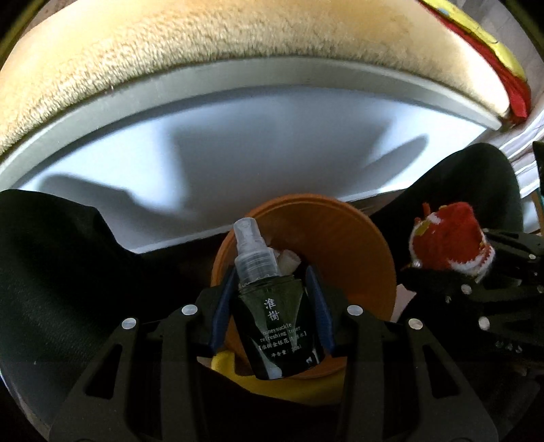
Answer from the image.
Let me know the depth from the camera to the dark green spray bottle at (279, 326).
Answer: 8.6 centimetres.
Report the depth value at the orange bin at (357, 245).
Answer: 29.9 centimetres.
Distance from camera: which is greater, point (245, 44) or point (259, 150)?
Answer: Point (259, 150).
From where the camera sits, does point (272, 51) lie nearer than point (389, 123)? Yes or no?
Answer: Yes.
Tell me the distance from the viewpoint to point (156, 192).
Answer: 21.0 centimetres.
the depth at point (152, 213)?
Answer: 25.5 centimetres.
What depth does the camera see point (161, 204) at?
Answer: 24.1 centimetres.
